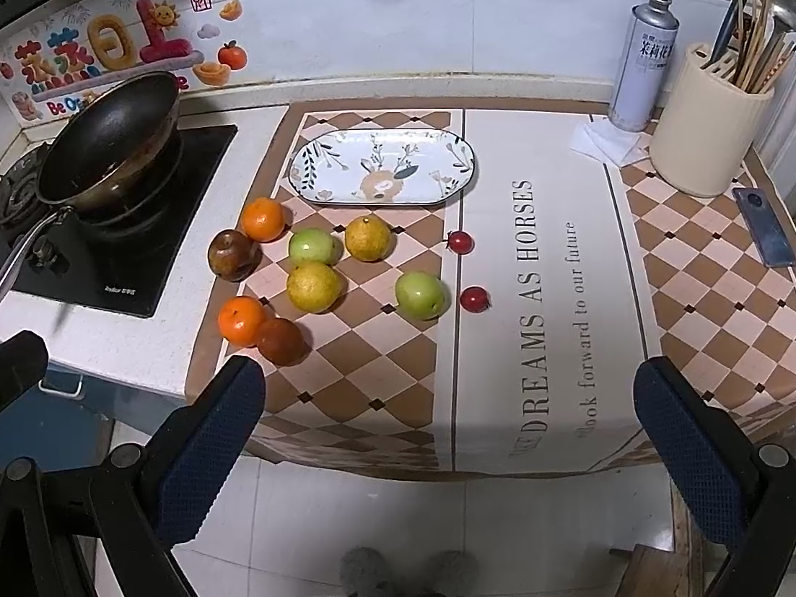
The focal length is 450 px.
(1) Poking the phone so it moves away from the image's vertical centre line: left or right side?
Solution: left
(2) From the camera's view, to catch the phone before it topples sideways into the green fruit seen at (421, 297), put the support on its right or left side?
Solution: left
